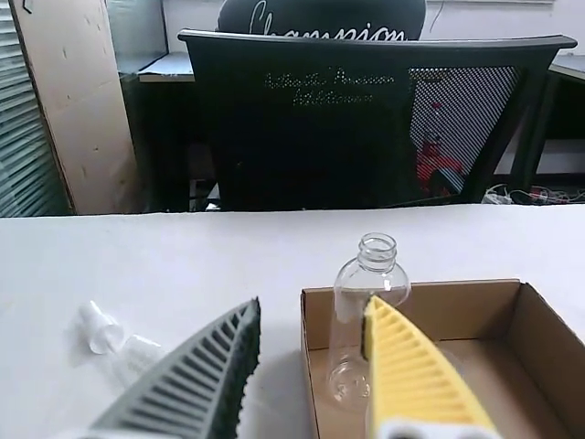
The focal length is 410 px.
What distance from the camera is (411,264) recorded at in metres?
0.453

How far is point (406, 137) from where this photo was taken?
0.697 meters

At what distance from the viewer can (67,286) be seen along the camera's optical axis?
44.9 cm

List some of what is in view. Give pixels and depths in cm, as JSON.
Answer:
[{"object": "black chair", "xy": [366, 119], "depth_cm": 67.7}, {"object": "bottle", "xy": [369, 278], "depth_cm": 23.9}, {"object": "box", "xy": [526, 315], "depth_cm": 30.8}]

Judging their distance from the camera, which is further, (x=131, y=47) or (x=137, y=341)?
(x=131, y=47)

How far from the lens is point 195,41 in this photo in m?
0.608

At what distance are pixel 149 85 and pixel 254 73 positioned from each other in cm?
142.5

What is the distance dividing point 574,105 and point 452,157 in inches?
76.17

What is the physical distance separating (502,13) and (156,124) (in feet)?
5.880

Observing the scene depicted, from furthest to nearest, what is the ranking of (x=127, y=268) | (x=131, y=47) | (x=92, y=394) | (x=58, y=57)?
1. (x=131, y=47)
2. (x=58, y=57)
3. (x=127, y=268)
4. (x=92, y=394)

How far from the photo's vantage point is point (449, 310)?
0.321 m

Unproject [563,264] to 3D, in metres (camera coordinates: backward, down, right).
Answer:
(-0.439, 0.045, 0.287)

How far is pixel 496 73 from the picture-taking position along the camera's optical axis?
24.64 inches

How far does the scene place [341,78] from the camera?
637 mm

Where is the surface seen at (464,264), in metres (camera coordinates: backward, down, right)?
(-0.446, 0.046, 0.185)

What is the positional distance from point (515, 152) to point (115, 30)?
1985mm

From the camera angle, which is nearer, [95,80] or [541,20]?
[95,80]

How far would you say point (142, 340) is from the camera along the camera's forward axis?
0.367 m
